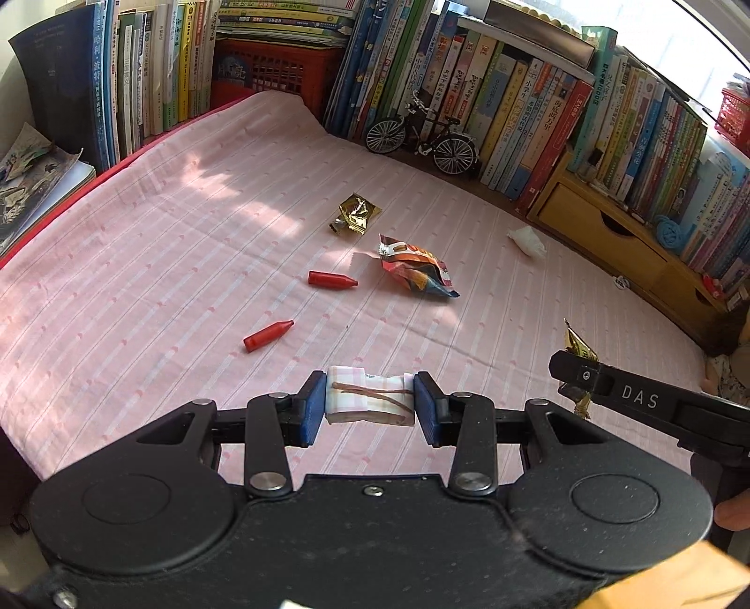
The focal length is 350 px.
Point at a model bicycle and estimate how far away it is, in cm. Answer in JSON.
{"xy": [422, 136], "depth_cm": 50.1}
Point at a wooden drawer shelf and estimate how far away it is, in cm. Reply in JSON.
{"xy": [605, 230], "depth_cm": 44.6}
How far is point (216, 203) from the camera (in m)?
0.36
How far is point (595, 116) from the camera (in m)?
0.38
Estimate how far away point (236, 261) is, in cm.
32.2
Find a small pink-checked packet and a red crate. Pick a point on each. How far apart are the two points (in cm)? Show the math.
Small pink-checked packet: at (369, 398), depth: about 13.1 cm
Red crate: at (277, 70), depth: about 46.7 cm
Offset in the image plane: about 43.1 cm
Depth offset = 46.7 - 13.1 = 33.6 cm
Total distance = sqrt(offset in the image plane^2 + depth offset^2) = sqrt(43.1^2 + 33.6^2) = 54.6 cm
